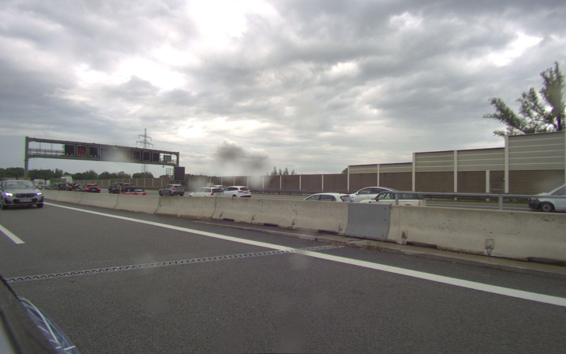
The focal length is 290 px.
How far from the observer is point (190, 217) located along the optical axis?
11.4m

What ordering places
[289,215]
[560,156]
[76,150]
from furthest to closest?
1. [76,150]
2. [560,156]
3. [289,215]

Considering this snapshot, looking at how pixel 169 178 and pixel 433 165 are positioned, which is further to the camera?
pixel 169 178

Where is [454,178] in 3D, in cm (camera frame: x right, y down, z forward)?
(1730, 22, 2890)

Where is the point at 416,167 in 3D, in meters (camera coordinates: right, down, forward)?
(14.81, -0.91, 31.61)

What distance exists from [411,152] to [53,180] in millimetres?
72456

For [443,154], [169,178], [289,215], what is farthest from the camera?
[169,178]

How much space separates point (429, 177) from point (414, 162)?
2228 mm

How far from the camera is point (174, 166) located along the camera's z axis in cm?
6350

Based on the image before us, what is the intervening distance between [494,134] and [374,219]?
46.0 m

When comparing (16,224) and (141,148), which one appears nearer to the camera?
(16,224)

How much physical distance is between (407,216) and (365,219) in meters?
0.95

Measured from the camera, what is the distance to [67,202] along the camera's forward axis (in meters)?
21.0

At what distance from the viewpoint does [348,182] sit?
37.3 metres

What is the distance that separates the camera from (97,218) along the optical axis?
11637 mm

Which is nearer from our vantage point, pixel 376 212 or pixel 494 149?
pixel 376 212

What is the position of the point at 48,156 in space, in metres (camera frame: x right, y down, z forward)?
(-36.86, -2.97, 47.09)

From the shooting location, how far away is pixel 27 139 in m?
45.2

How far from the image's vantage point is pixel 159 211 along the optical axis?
13014mm

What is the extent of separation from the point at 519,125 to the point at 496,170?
18.6 m

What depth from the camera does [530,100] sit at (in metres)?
40.1

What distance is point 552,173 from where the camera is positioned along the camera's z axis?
948 inches

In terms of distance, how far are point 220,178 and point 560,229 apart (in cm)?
5480
